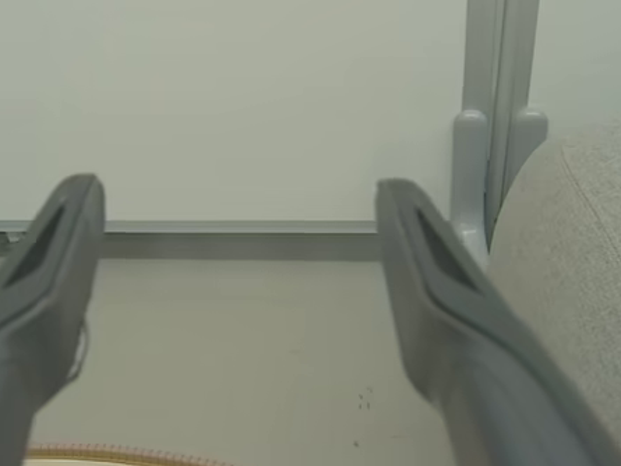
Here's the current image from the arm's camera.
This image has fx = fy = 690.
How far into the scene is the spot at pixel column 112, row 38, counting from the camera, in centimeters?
81.9

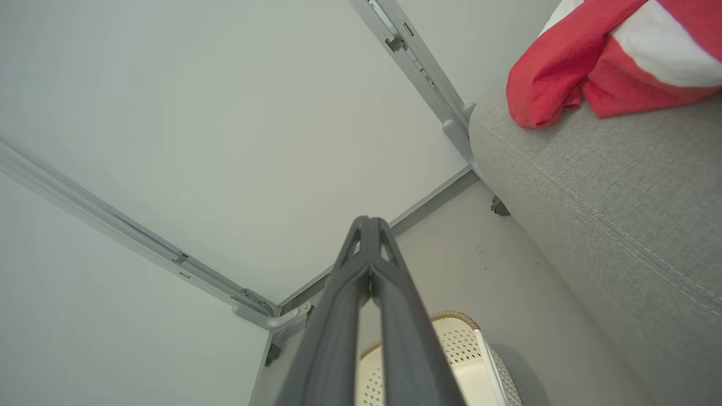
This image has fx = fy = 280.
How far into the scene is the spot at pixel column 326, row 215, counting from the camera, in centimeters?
92.4

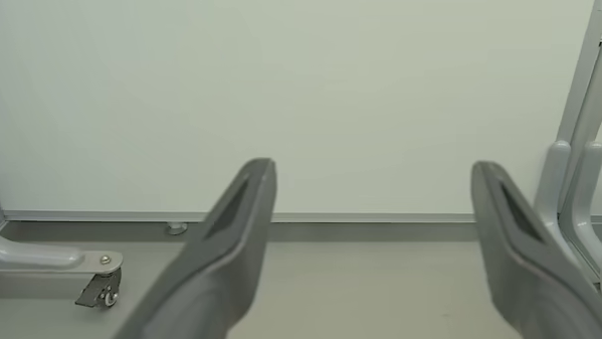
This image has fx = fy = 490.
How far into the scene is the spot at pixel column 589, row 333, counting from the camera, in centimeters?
6.4

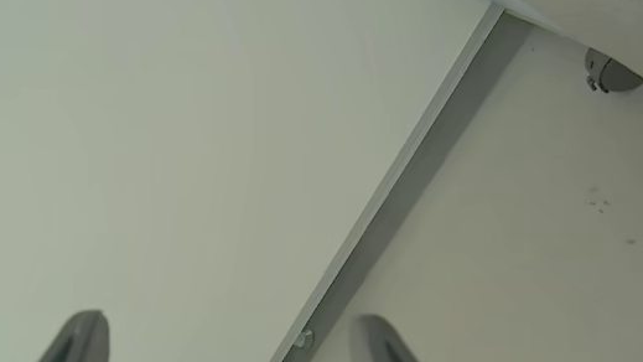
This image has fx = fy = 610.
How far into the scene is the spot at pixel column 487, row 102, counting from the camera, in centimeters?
85.8

